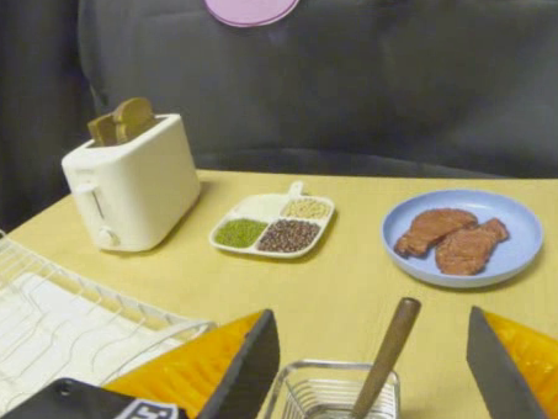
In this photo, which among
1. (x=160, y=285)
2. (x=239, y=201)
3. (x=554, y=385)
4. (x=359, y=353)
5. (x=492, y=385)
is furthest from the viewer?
(x=239, y=201)

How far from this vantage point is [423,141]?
0.707 meters

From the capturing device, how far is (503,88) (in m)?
0.582

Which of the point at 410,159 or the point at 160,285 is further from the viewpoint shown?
the point at 410,159

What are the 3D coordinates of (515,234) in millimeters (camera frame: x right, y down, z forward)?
(283, 43, 431)

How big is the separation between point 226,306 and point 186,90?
2.080ft

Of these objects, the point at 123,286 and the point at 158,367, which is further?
the point at 123,286

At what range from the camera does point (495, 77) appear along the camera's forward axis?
0.578m

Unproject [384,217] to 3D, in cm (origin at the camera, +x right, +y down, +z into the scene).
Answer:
(13.5, 1.3, 50.8)

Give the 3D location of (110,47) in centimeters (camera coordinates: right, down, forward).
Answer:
(-48.6, -46.6, 94.6)

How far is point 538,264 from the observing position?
380mm

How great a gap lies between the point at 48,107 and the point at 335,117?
0.813 metres

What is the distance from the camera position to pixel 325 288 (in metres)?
0.456

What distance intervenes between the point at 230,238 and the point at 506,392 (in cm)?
49.8

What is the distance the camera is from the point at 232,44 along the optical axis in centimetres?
78.1

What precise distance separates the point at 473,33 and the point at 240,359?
675mm

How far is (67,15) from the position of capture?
914mm

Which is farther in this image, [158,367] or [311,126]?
[311,126]

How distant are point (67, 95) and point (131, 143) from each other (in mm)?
652

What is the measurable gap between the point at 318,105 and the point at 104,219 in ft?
1.538

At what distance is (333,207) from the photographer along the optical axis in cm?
59.0

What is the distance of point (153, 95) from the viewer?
95.3 centimetres

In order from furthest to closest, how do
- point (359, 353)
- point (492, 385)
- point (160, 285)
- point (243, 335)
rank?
point (160, 285) > point (359, 353) > point (243, 335) > point (492, 385)
